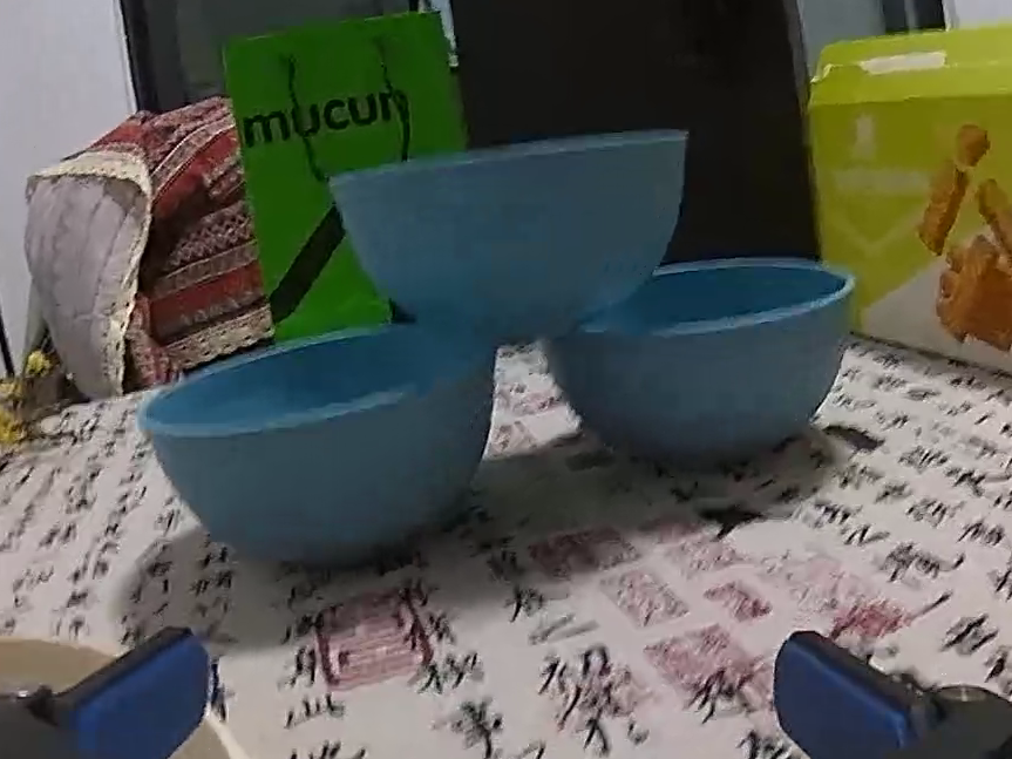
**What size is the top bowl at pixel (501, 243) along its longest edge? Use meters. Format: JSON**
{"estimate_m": 0.124}

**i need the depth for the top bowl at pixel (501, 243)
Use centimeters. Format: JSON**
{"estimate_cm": 30.6}

